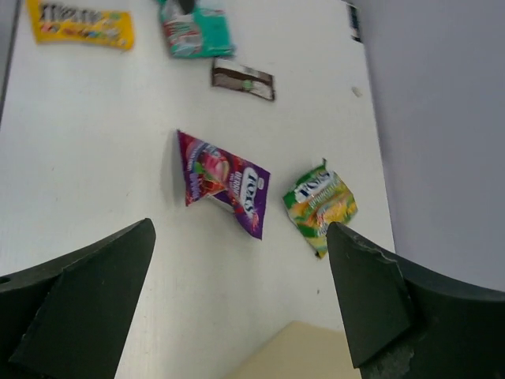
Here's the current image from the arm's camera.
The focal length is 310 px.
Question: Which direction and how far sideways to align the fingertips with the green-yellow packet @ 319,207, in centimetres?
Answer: It's 12.3 centimetres right.

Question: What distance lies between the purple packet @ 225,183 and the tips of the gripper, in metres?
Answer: About 0.315 metres from the purple packet @ 225,183.

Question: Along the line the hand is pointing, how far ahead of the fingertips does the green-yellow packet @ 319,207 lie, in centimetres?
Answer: About 24.5 centimetres.

